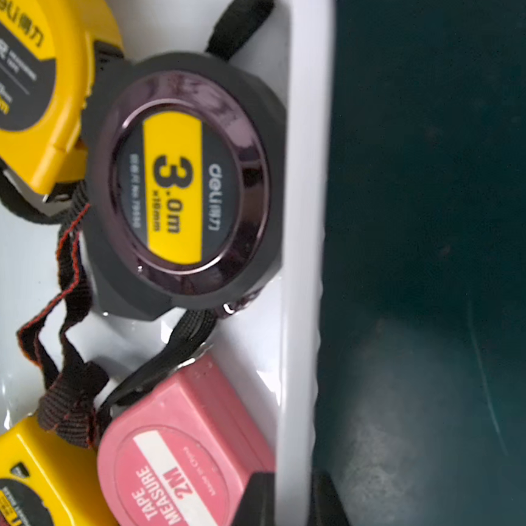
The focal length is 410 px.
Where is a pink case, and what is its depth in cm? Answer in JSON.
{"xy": [184, 447], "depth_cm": 12.8}
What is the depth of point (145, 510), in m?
0.132
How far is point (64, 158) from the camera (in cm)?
11.9
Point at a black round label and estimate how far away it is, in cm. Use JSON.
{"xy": [14, 520], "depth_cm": 14.4}
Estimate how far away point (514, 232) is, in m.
0.121
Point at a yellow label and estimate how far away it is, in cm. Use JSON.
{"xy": [172, 132], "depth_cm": 9.9}
